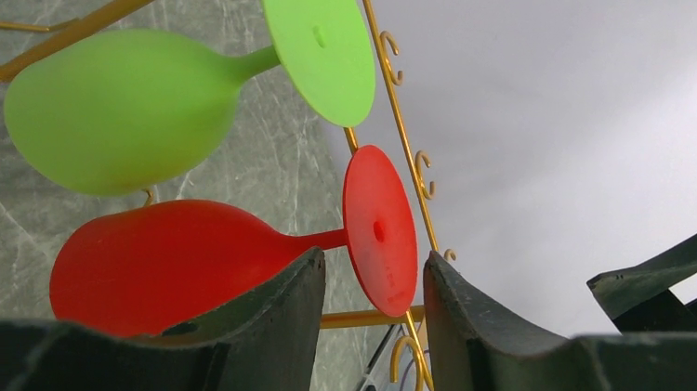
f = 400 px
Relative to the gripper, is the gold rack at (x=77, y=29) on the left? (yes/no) yes
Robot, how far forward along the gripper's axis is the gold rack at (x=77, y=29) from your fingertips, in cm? 17.7 centimeters
